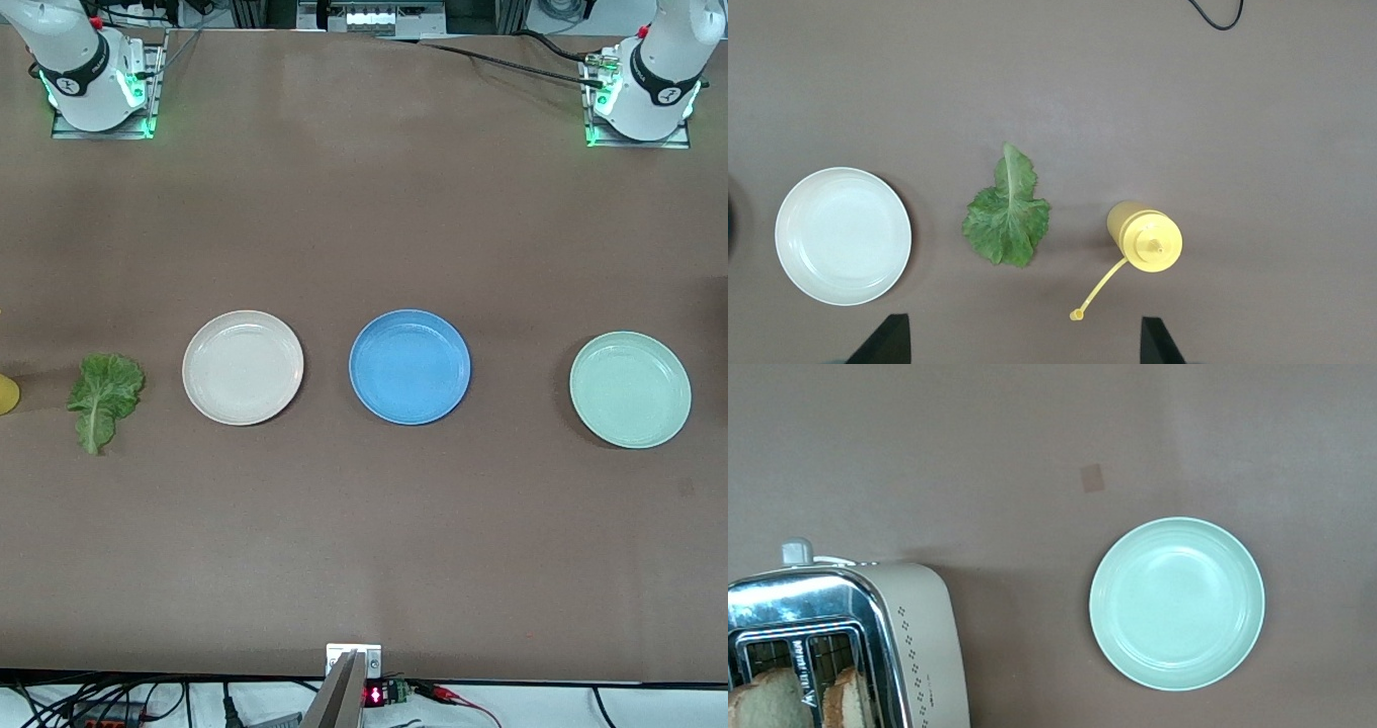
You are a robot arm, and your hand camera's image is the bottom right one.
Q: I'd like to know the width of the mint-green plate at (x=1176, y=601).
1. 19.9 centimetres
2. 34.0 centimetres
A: 1. 19.9 centimetres
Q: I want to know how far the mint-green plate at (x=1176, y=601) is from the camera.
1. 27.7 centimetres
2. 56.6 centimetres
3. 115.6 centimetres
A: 2. 56.6 centimetres
